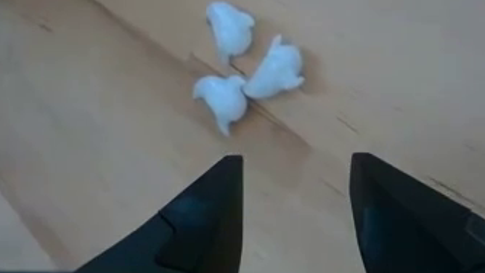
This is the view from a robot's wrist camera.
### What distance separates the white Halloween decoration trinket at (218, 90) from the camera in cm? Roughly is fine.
About 19 cm

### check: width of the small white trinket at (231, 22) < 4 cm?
Yes

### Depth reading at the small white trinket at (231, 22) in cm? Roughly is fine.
About 19 cm

